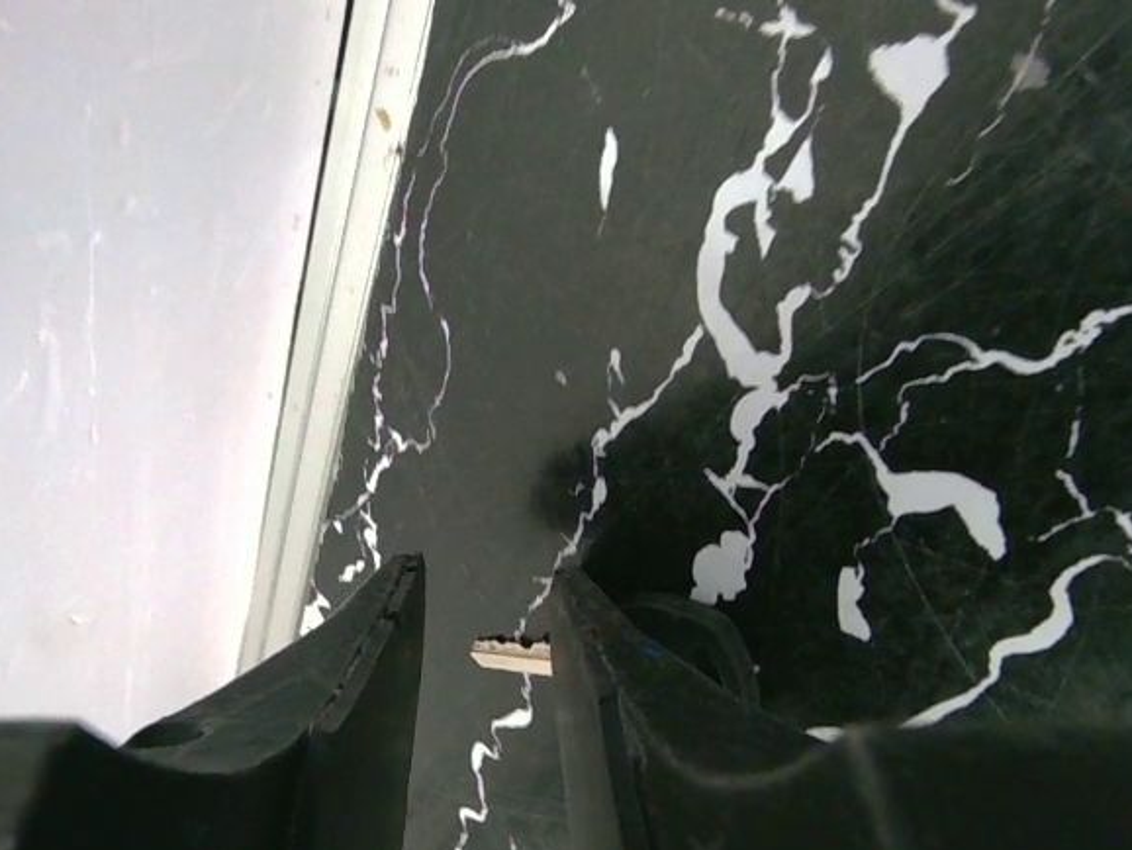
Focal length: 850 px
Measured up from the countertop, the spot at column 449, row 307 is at 0.0 centimetres.
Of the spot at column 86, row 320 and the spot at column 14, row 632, the spot at column 14, row 632 is higher.
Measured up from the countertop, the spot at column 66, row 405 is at 2.3 centimetres.
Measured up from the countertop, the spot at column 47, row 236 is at 2.5 centimetres.
